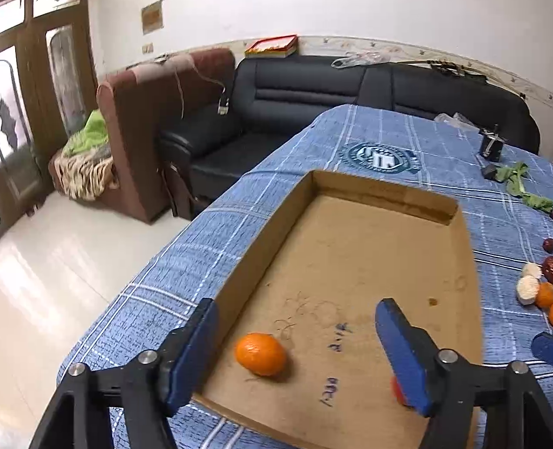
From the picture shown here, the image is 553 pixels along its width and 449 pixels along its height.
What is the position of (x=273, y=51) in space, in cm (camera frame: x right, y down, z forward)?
(-3.8, -103.3, 136.0)

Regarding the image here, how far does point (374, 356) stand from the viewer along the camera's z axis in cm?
18.0

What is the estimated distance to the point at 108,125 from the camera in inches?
44.64

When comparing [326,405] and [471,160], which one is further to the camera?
[471,160]

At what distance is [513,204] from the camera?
312mm

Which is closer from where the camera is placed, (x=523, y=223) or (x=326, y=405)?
(x=326, y=405)

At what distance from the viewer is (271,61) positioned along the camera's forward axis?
139.0cm

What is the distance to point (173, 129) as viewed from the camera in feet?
4.305

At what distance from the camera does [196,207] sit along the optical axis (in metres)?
1.456

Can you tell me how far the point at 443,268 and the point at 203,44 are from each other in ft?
7.154

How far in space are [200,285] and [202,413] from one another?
0.121m

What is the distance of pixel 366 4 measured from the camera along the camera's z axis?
3.599 ft

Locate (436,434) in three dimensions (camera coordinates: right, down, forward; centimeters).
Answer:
(3.5, 4.8, 3.8)

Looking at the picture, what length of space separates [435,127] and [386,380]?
66.3 centimetres

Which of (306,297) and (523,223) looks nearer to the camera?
(306,297)

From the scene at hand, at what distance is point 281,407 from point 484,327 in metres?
0.197

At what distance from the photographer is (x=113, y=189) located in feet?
4.832
